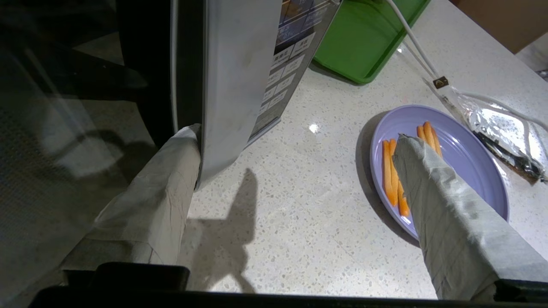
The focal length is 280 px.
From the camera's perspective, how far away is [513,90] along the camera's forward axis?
18.81 inches

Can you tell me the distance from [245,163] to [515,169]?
421 millimetres

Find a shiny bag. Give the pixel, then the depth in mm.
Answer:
(501, 128), 433 mm

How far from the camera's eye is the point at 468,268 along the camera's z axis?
0.076 meters

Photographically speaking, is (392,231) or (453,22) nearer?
(392,231)

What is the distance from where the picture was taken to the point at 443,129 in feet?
1.241

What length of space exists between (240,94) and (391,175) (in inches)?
9.36

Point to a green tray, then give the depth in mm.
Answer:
[364, 43], 390 mm

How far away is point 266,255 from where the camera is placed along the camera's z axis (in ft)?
0.800

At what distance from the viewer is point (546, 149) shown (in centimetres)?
45.2

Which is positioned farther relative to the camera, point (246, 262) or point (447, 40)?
point (447, 40)

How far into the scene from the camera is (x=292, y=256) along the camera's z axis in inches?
9.81

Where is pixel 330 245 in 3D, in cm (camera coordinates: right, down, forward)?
(5.3, 8.7, 26.2)

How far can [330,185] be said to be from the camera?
0.948 feet

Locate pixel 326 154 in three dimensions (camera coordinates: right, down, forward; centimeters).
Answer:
(5.7, 0.0, 30.2)

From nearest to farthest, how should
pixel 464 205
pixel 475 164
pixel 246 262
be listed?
pixel 464 205 < pixel 246 262 < pixel 475 164

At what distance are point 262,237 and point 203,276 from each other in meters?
0.059

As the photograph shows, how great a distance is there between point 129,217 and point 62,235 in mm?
183

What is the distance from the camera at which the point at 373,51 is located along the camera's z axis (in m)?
0.393

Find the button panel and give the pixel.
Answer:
[284,64]
